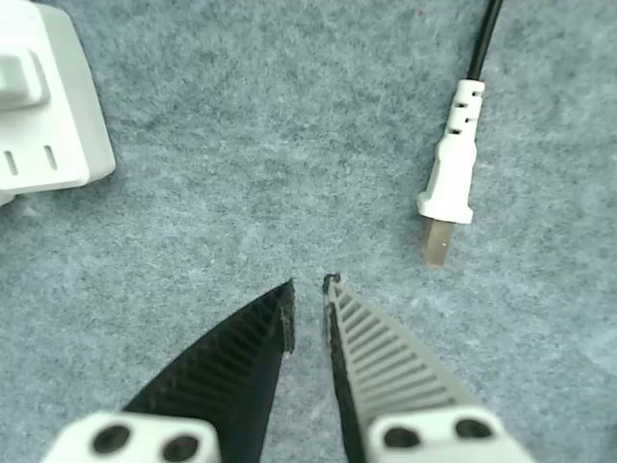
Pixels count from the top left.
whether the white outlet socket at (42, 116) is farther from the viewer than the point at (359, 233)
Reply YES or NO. NO
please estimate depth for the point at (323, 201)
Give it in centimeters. 14.3 centimeters
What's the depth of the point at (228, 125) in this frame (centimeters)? 13.5 centimeters
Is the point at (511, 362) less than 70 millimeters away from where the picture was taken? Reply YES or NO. NO
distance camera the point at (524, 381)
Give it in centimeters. 16.7 centimeters
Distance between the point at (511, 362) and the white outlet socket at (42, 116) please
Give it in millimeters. 174 millimeters
